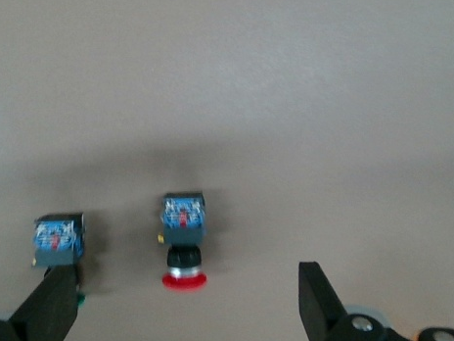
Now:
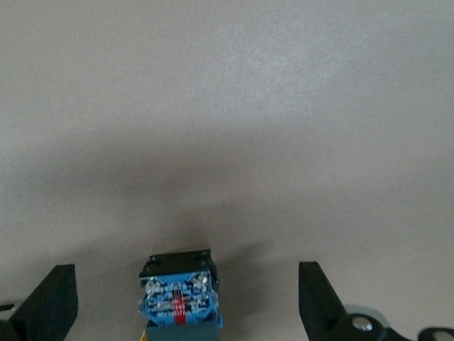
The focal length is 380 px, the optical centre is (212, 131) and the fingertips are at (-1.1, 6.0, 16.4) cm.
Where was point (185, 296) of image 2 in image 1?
[187, 211]
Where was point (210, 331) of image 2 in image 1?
[199, 233]
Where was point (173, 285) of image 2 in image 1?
[181, 205]
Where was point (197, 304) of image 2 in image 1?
[193, 216]
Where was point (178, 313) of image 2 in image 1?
[182, 221]
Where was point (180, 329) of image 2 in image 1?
[182, 231]
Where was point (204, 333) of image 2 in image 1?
[195, 233]
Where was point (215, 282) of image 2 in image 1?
[204, 208]
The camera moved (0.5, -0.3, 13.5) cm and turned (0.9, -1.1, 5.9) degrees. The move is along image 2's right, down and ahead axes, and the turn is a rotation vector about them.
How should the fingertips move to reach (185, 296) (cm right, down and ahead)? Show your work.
Match in image 1: (187, 211)
Lens distortion: small
Corrected for the turn = (187, 211) rotated by (-0.9, 1.1, -5.9) degrees = (203, 219)
Shift in y = 219 - 296 = -77 px
Pixels from centre = 219 - 131 = 88 px
Depth = (focal length × move down - pixels from centre × move ahead) / shift = (380 × (-0.3) - 88 × 13.5) / (-77) = (-114 - 1188) / (-77) = -1302 / (-77) = 16.9 cm
Right of the camera = (x - centre x) × depth / focal length = (185 - 212) × 16.9 / 380 = -1.2 cm
Down from the camera = (y - centre y) × depth / focal length = (296 - 131) × 16.9 / 380 = 7.3 cm
From the fingertips = (right, down, depth) - fingertips = (-1.2, 7.3, 16.9) - (-1.1, 6.0, 16.4) = (-0.1, 1.3, 0.5) cm
Between the fingers? maybe
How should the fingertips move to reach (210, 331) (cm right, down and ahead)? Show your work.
Match in image 1: (199, 233)
Lens distortion: small
Corrected for the turn = (199, 233) rotated by (-0.9, 1.1, -5.9) degrees = (217, 240)
Shift in y = 240 - 331 = -91 px
Pixels from centre = 240 - 131 = 109 px
Depth = (focal length × move down - pixels from centre × move ahead) / shift = (380 × (-0.3) - 109 × 13.5) / (-91) = (-114 - 1471.5) / (-91) = -1585.5 / (-91) = 17.4 cm
Right of the camera = (x - centre x) × depth / focal length = (210 - 212) × 17.4 / 380 = -0.1 cm
Down from the camera = (y - centre y) × depth / focal length = (331 - 131) × 17.4 / 380 = 9.2 cm
From the fingertips = (right, down, depth) - fingertips = (-0.1, 9.2, 17.4) - (-1.1, 6.0, 16.4) = (1.0, 3.2, 1.0) cm
Between the fingers? no
